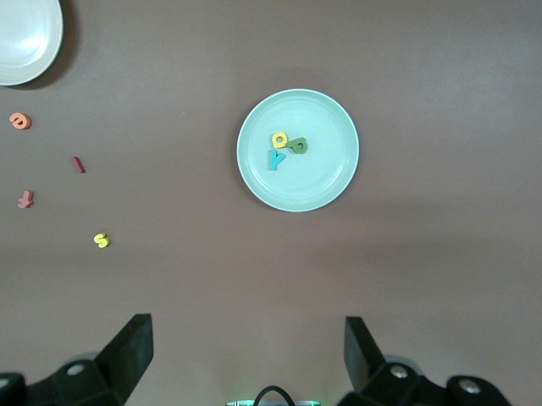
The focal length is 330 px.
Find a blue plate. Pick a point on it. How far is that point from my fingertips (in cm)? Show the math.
Where the fingertips would meet: at (251, 323), depth ≈ 16.4 cm
Blue plate: at (309, 179), depth ≈ 56.5 cm
Ahead = object depth - fingertip depth = 56.5 - 16.4 = 40.1 cm
Right of the fingertips ≈ 7.3 cm
Down from the fingertips ≈ -10.2 cm
Straight-line distance = √(ahead² + right² + down²) = √(40.1² + 7.3² + (-10.2)²) = 42.0 cm
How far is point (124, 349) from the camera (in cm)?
12.2
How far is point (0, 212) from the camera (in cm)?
57.4
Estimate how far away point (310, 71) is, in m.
0.529
